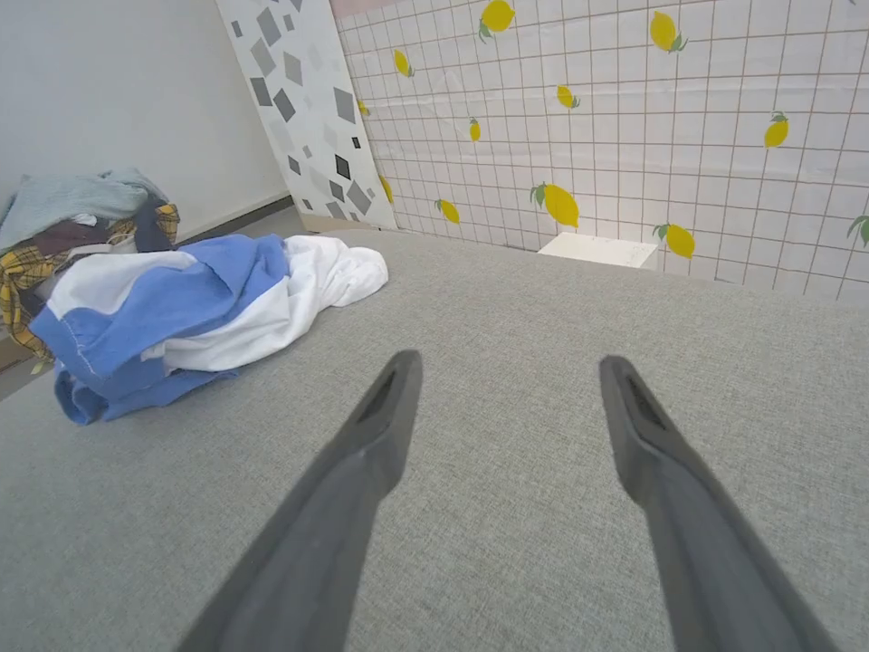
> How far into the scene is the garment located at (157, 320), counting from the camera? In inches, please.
10.8 inches.
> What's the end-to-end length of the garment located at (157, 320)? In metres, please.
My estimate is 0.244 metres.
